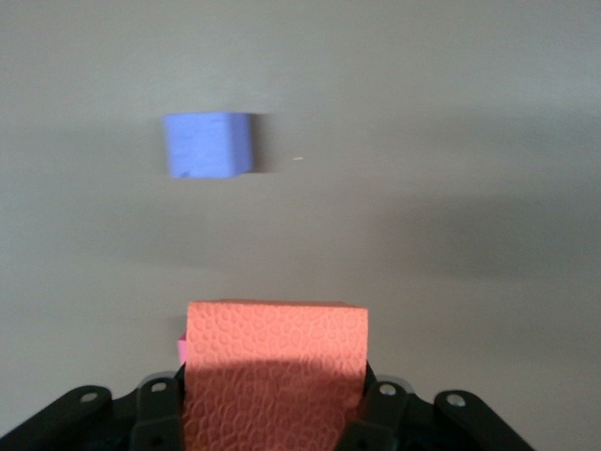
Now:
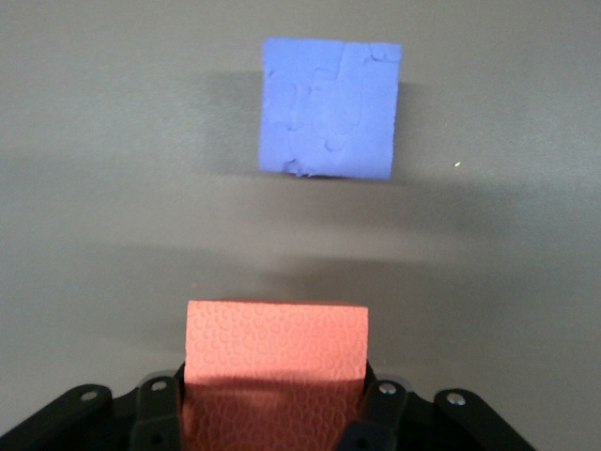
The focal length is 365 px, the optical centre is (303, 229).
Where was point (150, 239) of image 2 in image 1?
[143, 212]
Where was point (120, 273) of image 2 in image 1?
[131, 232]
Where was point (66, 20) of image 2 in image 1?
[83, 98]
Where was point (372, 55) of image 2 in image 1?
[213, 118]
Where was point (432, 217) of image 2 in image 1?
[289, 190]
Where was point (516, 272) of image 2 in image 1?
[343, 219]
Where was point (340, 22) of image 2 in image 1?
[221, 83]
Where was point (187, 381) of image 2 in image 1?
on the gripper
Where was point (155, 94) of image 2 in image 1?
[132, 133]
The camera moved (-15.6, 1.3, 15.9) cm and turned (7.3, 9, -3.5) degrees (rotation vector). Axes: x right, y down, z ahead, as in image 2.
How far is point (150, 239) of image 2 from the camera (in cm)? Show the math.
Same point in image 1: (143, 212)
Lens distortion: small
Without the rotation = (143, 212) rotated by (-7.3, -9, 3.5) degrees = (69, 247)
Disparity in x = 69 - 150 = -81 px
Pixels from centre = 69 - 303 = -234 px
Depth = (focal length * move right - pixels from centre * move ahead) / disparity = (365 * (-15.6) - (-234) * 15.9) / (-81) = (-5694 - (-3720.6)) / (-81) = -1973.4 / (-81) = 24.4 cm
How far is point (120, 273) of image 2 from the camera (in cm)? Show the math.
Same point in image 1: (131, 232)
Lens distortion: small
Without the rotation = (131, 232) rotated by (-7.3, -9, 3.5) degrees = (52, 268)
Disparity in x = 52 - 120 = -68 px
Pixels from centre = 52 - 303 = -251 px
Depth = (focal length * move right - pixels from centre * move ahead) / disparity = (365 * (-15.6) - (-251) * 15.9) / (-68) = (-5694 - (-3990.9)) / (-68) = -1703.1 / (-68) = 25.0 cm
